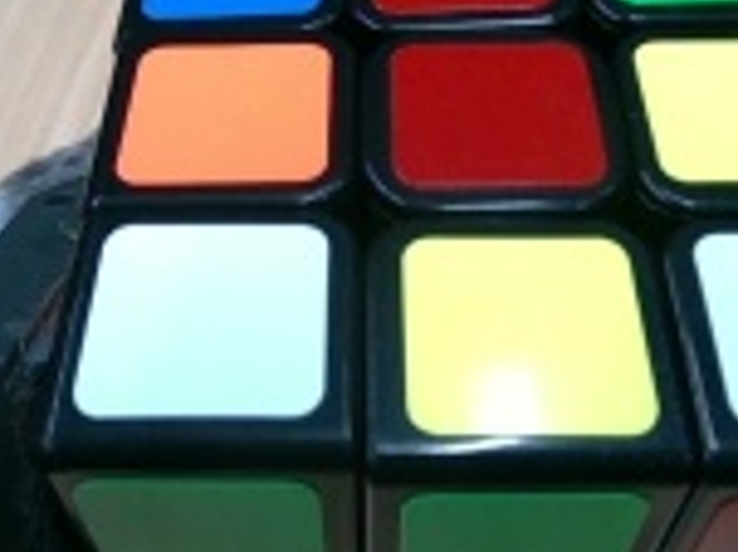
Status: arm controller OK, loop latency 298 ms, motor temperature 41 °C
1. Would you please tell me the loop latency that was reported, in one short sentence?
The reported loop latency is 298 ms.
2. Distance of the point at <412, 17> from the lens?
84 mm
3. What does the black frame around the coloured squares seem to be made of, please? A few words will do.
Glossy black plastic
4. How far is the point at <574, 363> located from the scrambled colour cube at <510, 202>?
13 mm
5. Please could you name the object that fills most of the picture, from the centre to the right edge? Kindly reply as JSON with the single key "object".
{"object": "Rubik's cube"}
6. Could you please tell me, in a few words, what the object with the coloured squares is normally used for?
Solving as a puzzle
